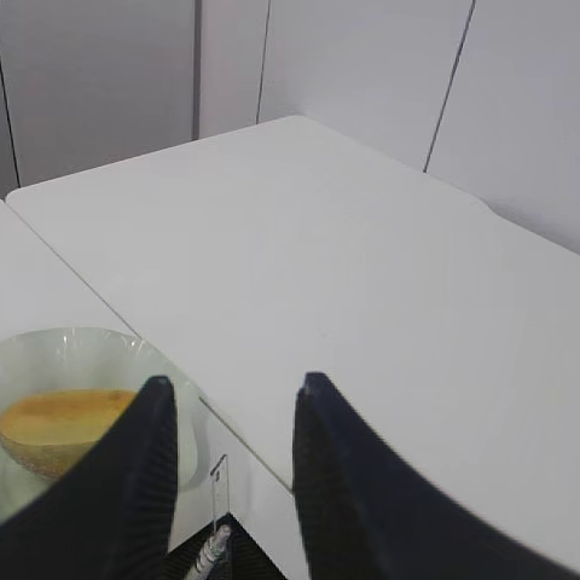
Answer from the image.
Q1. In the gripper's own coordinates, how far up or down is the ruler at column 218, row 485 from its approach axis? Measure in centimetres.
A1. The up/down offset of the ruler at column 218, row 485 from the tool axis, in the gripper frame, is 29.2 cm down.

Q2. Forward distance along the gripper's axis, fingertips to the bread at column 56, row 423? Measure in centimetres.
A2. In the gripper's forward direction, the gap from the tips to the bread at column 56, row 423 measures 26.1 cm.

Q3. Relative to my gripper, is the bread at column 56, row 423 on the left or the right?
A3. In the photo, the bread at column 56, row 423 is found to the left of the gripper.

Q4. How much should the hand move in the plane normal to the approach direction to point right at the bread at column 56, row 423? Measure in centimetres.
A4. In the gripper's frame, pointing the fingers straight at the bread at column 56, row 423 calls for a shift of 12.9 cm left and 21.8 cm down.

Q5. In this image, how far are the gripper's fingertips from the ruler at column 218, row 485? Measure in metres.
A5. The separation between the fingertips and the ruler at column 218, row 485 measures 0.399 m.

